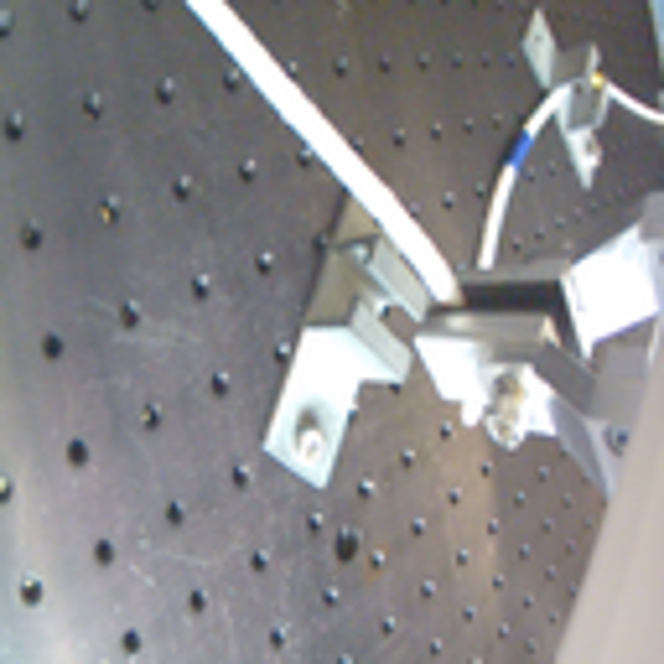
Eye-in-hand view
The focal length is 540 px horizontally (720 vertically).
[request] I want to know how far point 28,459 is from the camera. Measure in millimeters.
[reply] 137 millimeters, roughly.
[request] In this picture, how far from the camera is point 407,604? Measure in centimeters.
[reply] 22.1 centimeters from the camera.
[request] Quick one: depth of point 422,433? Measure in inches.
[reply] Its depth is about 8.9 inches.
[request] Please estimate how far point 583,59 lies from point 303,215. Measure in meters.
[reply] About 0.201 meters, straight-line.
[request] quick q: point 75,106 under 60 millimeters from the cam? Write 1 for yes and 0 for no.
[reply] 0
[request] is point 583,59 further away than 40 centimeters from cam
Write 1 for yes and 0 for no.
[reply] 0
